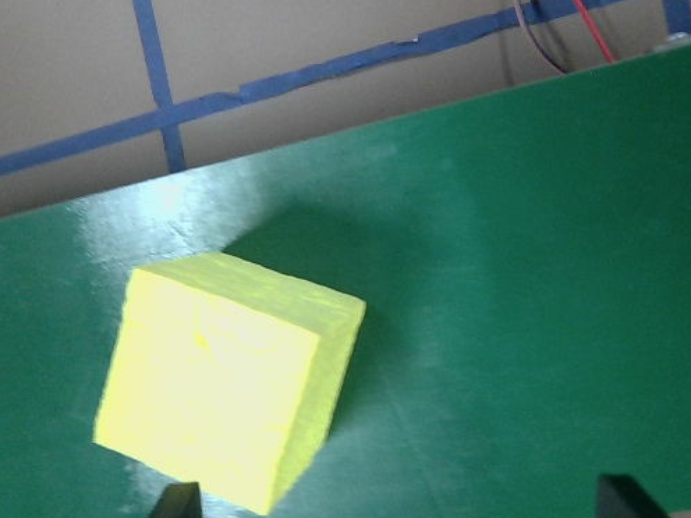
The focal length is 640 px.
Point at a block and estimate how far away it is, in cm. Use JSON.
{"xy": [229, 386], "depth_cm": 19.2}
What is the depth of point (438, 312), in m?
0.23
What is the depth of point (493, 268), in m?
0.23
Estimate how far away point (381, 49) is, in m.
0.30
